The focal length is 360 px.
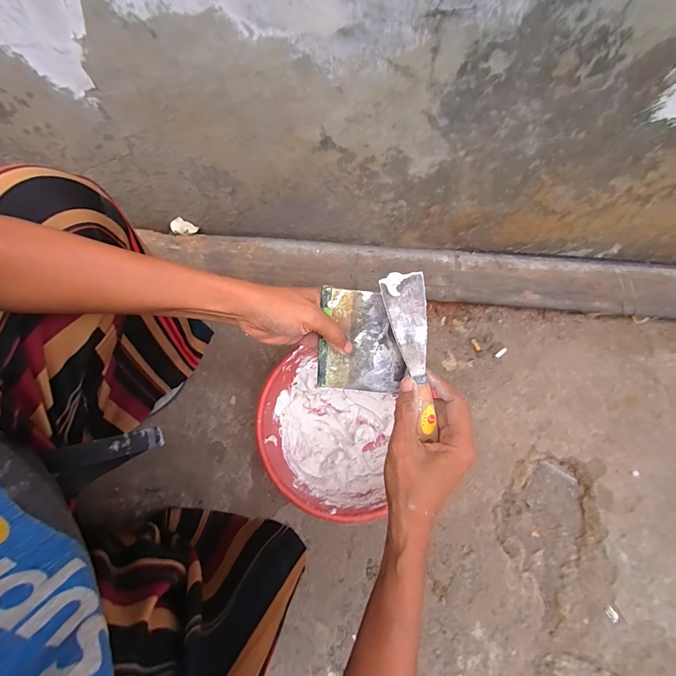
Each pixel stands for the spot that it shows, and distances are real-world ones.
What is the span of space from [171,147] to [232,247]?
178 mm

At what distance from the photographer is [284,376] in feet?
1.820

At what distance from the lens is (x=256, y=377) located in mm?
628

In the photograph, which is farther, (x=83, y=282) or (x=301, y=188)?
(x=301, y=188)

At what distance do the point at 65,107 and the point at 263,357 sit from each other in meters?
0.416

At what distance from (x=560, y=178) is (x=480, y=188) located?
9.7 cm

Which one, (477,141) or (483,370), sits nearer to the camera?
(477,141)

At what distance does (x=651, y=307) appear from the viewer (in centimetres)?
60.7

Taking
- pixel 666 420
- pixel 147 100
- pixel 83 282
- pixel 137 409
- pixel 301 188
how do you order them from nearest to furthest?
1. pixel 83 282
2. pixel 147 100
3. pixel 301 188
4. pixel 137 409
5. pixel 666 420

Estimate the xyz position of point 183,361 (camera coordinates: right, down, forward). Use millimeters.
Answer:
(-255, 39, 598)

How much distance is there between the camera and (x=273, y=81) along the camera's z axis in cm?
37.1

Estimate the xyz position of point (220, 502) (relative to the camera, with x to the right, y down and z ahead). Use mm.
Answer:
(-183, 256, 567)

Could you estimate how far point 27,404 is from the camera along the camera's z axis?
35.4cm

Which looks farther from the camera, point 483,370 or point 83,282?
point 483,370

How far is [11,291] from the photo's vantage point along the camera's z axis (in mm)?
266

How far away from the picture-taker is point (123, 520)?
21.76 inches

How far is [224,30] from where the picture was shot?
327mm

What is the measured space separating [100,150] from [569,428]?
0.817 meters

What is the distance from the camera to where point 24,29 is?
340 mm

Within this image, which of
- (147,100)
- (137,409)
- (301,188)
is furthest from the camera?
(137,409)

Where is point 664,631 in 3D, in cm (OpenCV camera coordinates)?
(46.7, 42.0, 52.0)

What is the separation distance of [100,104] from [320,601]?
700mm

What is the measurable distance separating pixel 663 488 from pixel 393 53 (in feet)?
2.415
